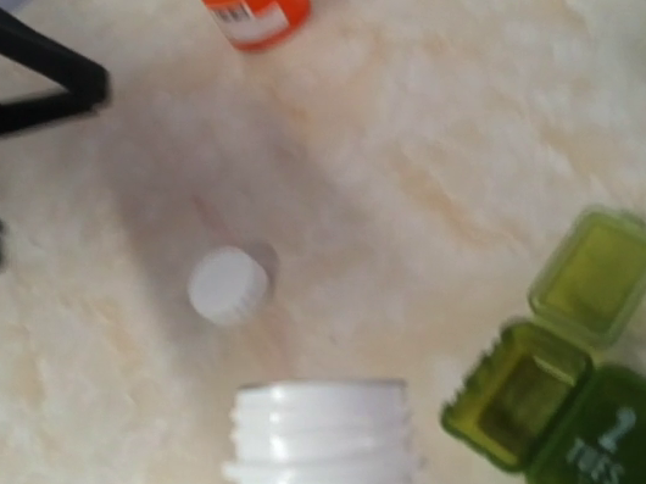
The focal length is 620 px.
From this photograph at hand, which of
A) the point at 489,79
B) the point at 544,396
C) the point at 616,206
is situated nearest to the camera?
the point at 544,396

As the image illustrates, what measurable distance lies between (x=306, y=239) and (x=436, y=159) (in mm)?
61

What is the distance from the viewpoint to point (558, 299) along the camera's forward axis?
0.175m

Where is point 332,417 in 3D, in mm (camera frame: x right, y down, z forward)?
(1, 22, 77)

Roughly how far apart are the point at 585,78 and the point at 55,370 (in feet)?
0.859

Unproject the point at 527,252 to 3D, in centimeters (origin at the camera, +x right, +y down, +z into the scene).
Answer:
(7.0, 0.4, 20.8)

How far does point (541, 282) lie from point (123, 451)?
166mm

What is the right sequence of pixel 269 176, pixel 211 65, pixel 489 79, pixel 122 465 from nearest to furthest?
pixel 122 465 < pixel 489 79 < pixel 269 176 < pixel 211 65

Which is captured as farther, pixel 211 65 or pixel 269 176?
pixel 211 65

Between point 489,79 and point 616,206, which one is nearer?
point 616,206

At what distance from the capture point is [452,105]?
0.258 m

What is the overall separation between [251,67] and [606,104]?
7.34 inches

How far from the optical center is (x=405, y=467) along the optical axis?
7.9cm

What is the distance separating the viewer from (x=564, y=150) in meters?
0.224

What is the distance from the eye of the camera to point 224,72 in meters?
0.339

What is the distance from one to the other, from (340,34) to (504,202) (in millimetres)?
145

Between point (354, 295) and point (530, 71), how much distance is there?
12.3 centimetres

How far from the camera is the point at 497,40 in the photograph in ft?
0.884

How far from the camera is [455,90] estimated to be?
0.262 metres

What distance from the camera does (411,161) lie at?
25.0cm

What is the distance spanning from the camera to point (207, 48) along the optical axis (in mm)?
361

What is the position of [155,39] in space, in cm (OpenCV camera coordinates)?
(-11.1, -13.4, 39.4)

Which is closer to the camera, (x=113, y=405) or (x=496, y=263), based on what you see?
(x=496, y=263)
